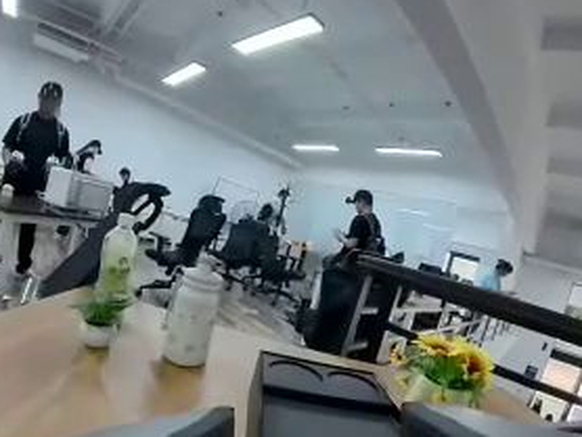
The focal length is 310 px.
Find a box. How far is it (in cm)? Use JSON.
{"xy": [325, 425], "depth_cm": 35.0}
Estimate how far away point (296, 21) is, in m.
2.341
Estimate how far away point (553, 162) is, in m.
4.556
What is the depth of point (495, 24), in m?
1.555
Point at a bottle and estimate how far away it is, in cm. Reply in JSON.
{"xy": [189, 323], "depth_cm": 48.6}
